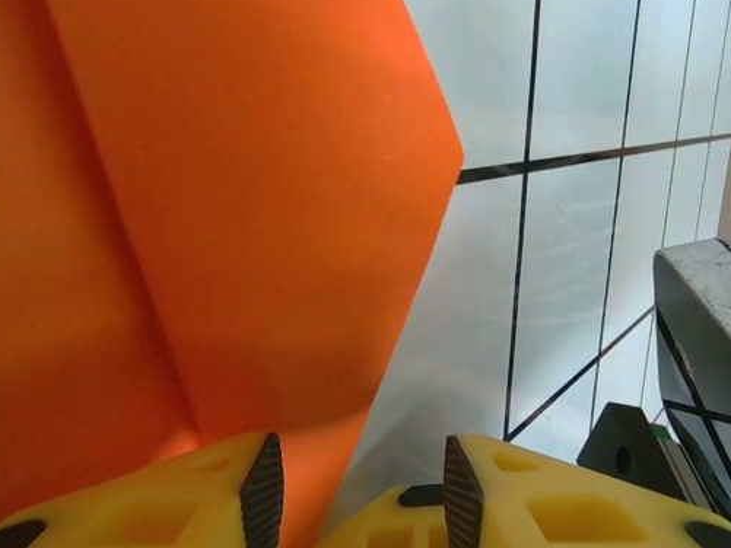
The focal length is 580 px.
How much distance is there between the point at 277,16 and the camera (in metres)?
0.10

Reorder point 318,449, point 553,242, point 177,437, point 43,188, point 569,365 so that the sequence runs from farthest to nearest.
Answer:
point 569,365 > point 553,242 > point 318,449 > point 177,437 > point 43,188

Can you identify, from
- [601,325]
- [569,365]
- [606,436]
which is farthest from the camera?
[601,325]

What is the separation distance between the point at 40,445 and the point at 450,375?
0.12 meters

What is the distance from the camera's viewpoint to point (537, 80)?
182 mm

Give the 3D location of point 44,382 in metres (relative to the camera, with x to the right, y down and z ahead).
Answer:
(-0.045, 0.015, 0.081)

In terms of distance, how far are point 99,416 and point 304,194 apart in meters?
0.05

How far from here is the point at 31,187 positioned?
74 mm

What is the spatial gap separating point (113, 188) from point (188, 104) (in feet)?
0.06

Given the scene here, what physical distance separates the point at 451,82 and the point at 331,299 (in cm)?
6.6

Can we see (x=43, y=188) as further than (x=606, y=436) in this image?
No

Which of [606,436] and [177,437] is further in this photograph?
[606,436]

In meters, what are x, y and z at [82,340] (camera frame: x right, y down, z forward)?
(-0.041, 0.010, 0.084)

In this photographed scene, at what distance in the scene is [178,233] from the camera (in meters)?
0.09

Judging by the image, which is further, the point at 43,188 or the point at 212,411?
the point at 212,411

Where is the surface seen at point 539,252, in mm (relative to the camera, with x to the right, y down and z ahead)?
(62, -8, 207)

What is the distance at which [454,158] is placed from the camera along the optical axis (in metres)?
0.15

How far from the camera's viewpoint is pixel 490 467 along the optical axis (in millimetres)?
78

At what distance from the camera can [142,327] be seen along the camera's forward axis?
0.299 feet

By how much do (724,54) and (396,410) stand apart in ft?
1.29

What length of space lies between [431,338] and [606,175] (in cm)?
13.8

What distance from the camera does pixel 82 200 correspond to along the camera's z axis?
0.08m

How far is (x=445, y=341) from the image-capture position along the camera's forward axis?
0.17 meters
